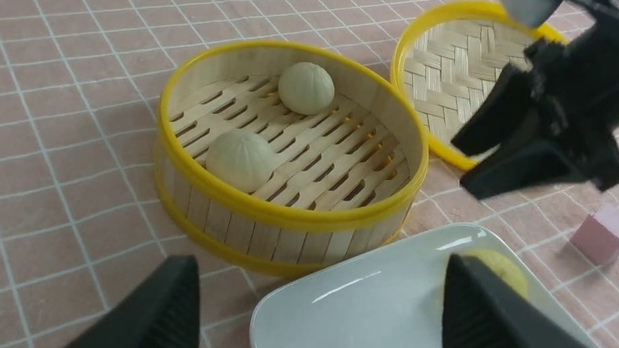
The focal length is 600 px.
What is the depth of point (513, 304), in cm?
9.4
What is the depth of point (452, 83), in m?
0.641
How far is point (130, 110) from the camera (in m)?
0.528
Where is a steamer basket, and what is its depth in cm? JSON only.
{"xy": [350, 184], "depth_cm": 48.8}
